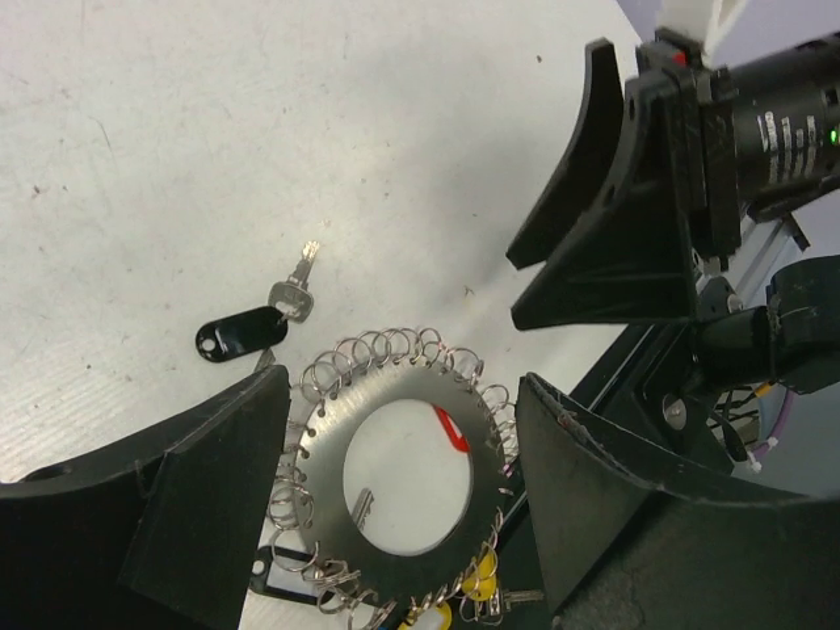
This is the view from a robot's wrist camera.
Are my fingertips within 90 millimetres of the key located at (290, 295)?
Nope
